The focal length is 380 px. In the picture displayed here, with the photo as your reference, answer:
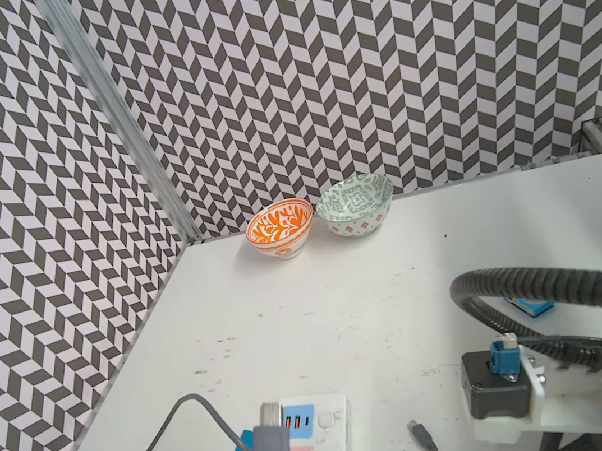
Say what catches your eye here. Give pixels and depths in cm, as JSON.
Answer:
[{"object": "power strip", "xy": [327, 446], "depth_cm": 33.0}, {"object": "grey USB plug", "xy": [266, 446], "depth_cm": 9.5}]

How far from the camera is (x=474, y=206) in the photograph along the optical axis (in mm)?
568

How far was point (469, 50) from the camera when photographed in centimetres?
59.2

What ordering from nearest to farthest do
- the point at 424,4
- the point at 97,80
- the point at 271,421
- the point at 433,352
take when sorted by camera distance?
the point at 271,421 < the point at 433,352 < the point at 424,4 < the point at 97,80

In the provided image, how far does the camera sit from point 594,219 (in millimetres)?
481

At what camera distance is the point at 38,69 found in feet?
1.775

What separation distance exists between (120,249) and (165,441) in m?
0.324

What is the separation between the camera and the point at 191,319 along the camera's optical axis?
57.7cm

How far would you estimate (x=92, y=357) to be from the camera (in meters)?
0.517

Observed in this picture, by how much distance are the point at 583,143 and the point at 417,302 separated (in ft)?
1.232

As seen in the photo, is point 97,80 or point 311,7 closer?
point 311,7

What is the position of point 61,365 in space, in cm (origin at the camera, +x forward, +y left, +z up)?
(46.8, 33.4, -18.3)

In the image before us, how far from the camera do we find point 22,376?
41.8 centimetres

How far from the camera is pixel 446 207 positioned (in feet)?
1.917

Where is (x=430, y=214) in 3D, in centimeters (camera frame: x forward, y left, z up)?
(58.4, -18.4, 0.9)

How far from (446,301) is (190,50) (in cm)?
50.9

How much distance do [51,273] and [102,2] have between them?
1.304ft

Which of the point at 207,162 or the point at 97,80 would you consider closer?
the point at 97,80
